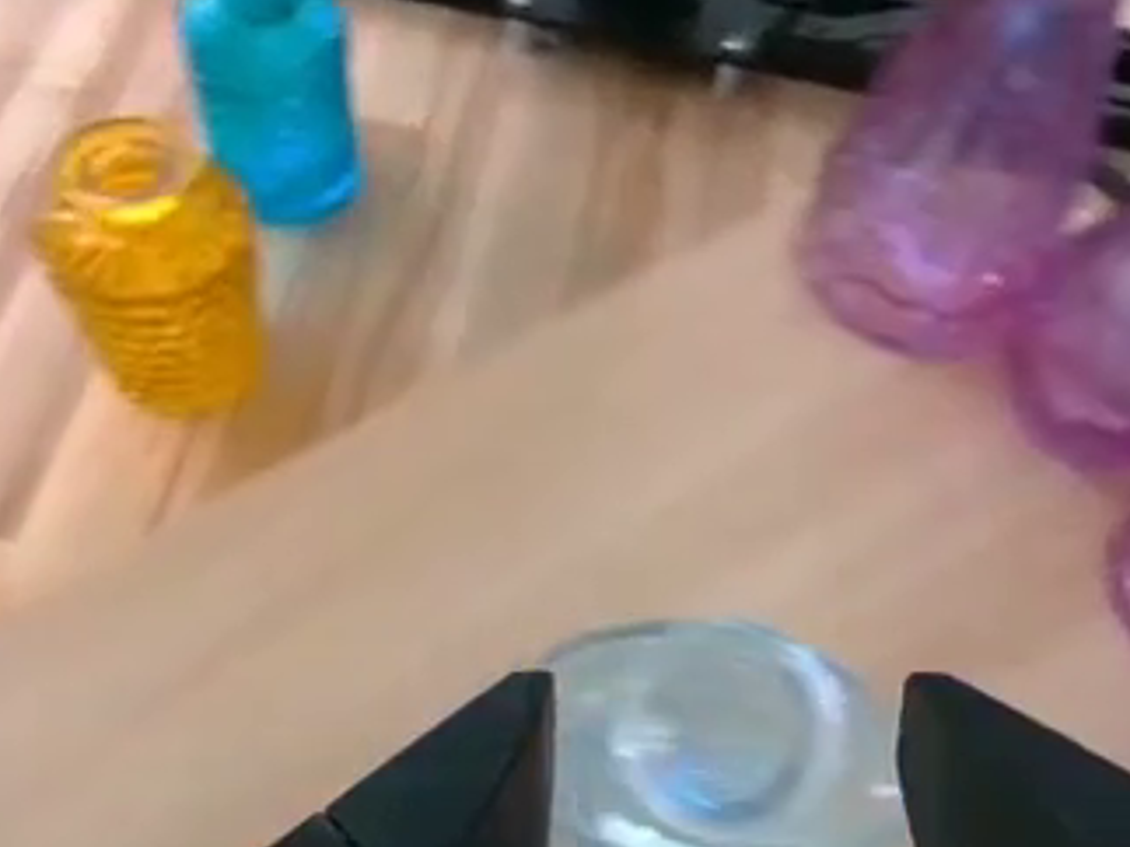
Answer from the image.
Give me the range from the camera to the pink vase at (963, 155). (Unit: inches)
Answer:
10.8
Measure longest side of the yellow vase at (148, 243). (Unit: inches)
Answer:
4.3
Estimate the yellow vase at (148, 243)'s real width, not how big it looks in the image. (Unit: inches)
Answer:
2.6
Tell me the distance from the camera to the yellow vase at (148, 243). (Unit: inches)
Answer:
14.5
